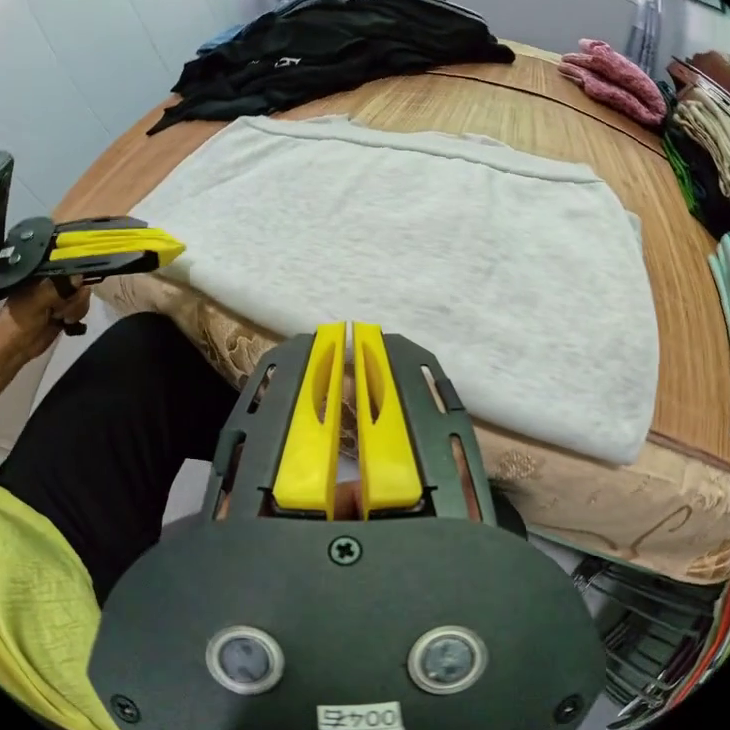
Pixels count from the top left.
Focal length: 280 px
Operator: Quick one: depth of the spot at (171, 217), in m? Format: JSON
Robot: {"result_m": 0.285}
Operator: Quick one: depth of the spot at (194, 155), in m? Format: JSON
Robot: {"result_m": 0.338}
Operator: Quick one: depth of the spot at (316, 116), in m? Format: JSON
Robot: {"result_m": 0.432}
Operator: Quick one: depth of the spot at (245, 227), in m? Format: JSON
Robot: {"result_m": 0.274}
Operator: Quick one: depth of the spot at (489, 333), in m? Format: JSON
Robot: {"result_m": 0.210}
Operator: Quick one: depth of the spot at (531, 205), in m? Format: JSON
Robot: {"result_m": 0.259}
